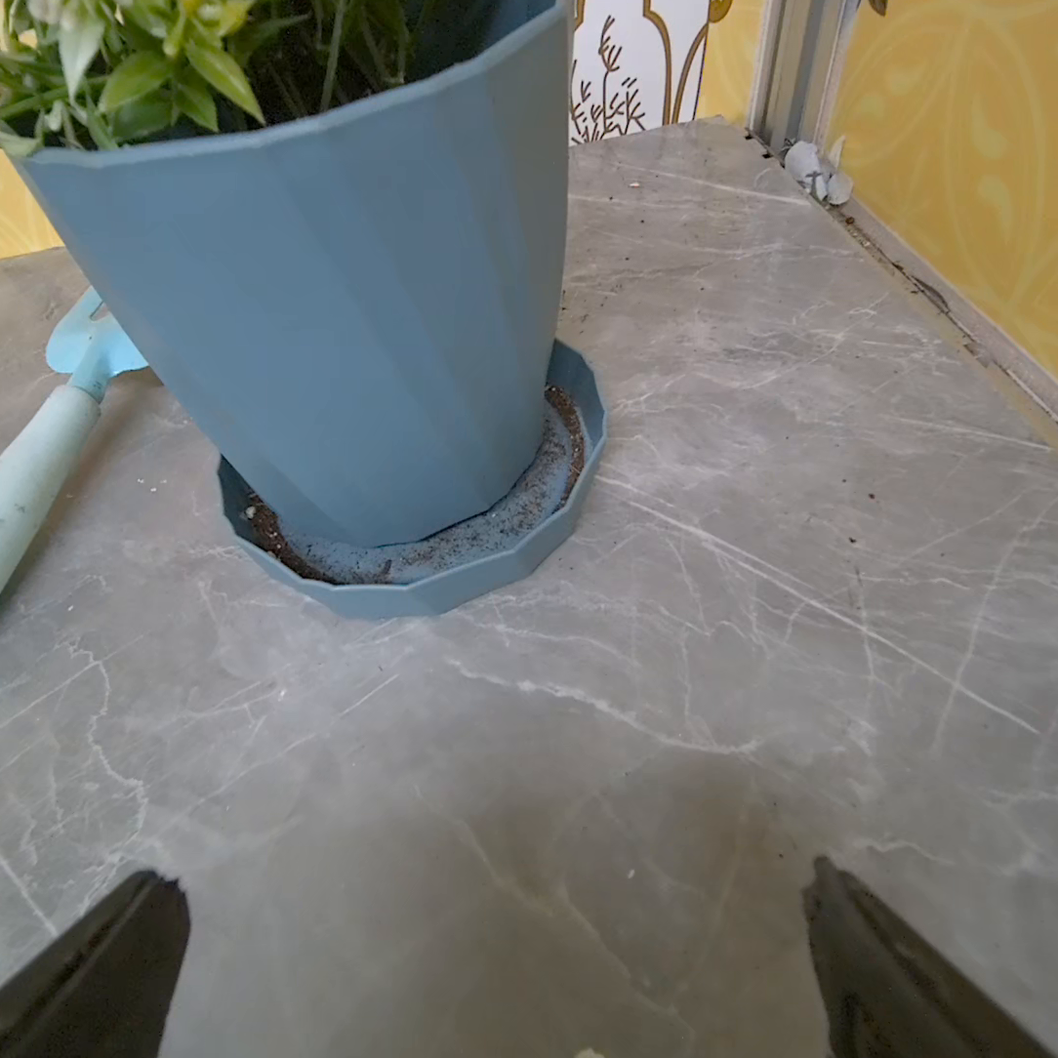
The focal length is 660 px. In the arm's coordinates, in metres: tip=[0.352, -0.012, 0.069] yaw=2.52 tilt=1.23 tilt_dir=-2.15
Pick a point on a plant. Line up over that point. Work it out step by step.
Plant: at (87, 44)
Where the gripper would land: (514, 1003)
Error right in the picture: about -0.056 m
Error up in the picture: about 0.100 m
Picture right, in the arm's axes = (cos(yaw), sin(yaw)) = (cos(2.52), sin(2.52)) = (-0.813, 0.582)
Picture up, in the arm's axes = (-sin(yaw), cos(yaw)) = (-0.582, -0.813)
Move = error right * picture right + error up * picture up = -0.056 * (-0.813, 0.582) + 0.100 * (-0.582, -0.813) = (-0.013, -0.114) m
Goal = tip + move = (0.352, -0.012) + (-0.013, -0.114) = (0.339, -0.126) m
Distance to move = sqrt((-0.013)^2 + (-0.114)^2) = 0.115 m
Lined up to begin with (within 0.02 m)? 0.115 >= 0.02, so no
